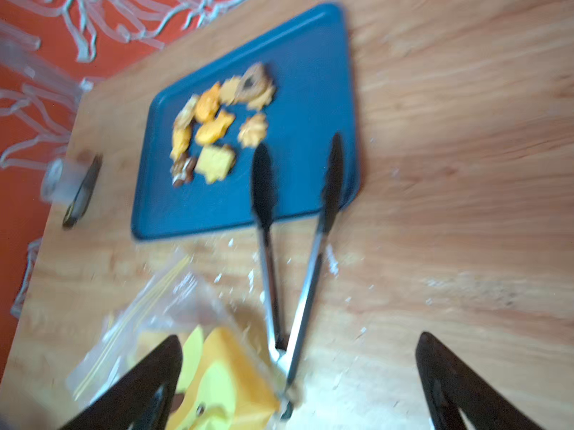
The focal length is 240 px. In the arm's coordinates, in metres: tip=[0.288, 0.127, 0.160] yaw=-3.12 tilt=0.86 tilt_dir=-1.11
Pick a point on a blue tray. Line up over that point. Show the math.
Blue tray: at (302, 51)
Spot straight below the gripper: (373, 313)
Offset right in the image ≈ -0.068 m
Offset up in the image ≈ 0.310 m
Image right, in the arm's axes = (cos(yaw), sin(yaw)) = (cos(-3.12), sin(-3.12)) = (-1.000, -0.022)
Image up, in the arm's axes = (-sin(yaw), cos(yaw)) = (0.022, -1.000)
Move = offset right * image right + offset up * image up = -0.068 * (-1.000, -0.022) + 0.310 * (0.022, -1.000) = (0.075, -0.309) m
New position = tip + move = (0.288, 0.127) + (0.075, -0.309) = (0.363, -0.182) m
Length of the move = sqrt(0.075^2 + (-0.309)^2) = 0.318 m
Lined up to begin with (within 0.02 m)? 0.318 >= 0.02, so no
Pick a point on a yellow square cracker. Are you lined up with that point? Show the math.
Yellow square cracker: at (216, 160)
Spot straight below the gripper: (373, 313)
Offset right in the image ≈ -0.196 m
Offset up in the image ≈ 0.179 m
Image right, in the arm's axes = (cos(yaw), sin(yaw)) = (cos(-3.12), sin(-3.12)) = (-1.000, -0.022)
Image up, in the arm's axes = (-sin(yaw), cos(yaw)) = (0.022, -1.000)
Move = offset right * image right + offset up * image up = -0.196 * (-1.000, -0.022) + 0.179 * (0.022, -1.000) = (0.200, -0.175) m
New position = tip + move = (0.288, 0.127) + (0.200, -0.175) = (0.488, -0.048) m
Length of the move = sqrt(0.200^2 + (-0.175)^2) = 0.266 m
Lined up (within 0.02 m)? 0.266 >= 0.02, so no
